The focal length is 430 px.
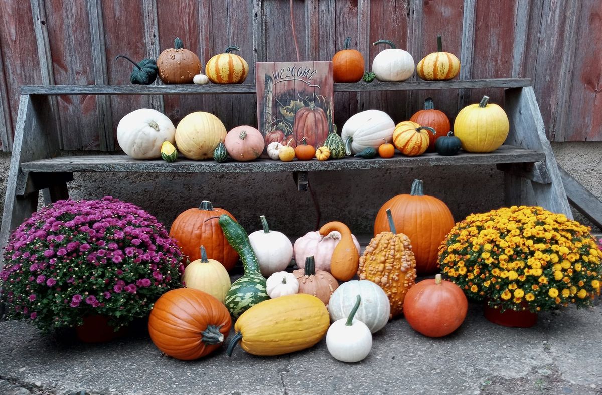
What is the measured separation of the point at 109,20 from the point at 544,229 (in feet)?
10.7

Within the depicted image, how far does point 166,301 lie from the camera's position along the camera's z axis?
2.18m

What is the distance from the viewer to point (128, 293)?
6.95 feet

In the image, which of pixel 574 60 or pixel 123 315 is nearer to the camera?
pixel 123 315

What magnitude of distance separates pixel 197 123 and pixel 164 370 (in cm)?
158

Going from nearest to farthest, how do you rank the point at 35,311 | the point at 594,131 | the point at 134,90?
the point at 35,311
the point at 134,90
the point at 594,131

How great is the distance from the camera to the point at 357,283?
2324 mm

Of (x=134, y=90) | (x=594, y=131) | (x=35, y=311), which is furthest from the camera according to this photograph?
(x=594, y=131)

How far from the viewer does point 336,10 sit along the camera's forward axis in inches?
128

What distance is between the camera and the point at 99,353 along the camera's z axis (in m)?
2.20

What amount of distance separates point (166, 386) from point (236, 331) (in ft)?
1.31

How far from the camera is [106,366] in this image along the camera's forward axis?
2.08 metres

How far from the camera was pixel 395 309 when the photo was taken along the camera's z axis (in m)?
2.48

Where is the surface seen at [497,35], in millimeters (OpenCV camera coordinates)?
(1526, -1257, 3326)

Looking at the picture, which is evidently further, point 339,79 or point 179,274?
point 339,79

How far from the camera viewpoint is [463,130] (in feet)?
9.83

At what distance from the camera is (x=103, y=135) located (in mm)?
3361

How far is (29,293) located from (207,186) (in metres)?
1.70

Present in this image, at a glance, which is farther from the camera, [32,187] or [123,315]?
[32,187]

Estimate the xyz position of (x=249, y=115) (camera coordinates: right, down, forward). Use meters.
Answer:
(-0.41, -0.65, 3.41)

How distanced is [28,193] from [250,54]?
1837mm

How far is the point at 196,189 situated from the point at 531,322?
2.58m

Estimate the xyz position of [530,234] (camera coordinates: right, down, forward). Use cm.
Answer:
(120, 20, 225)
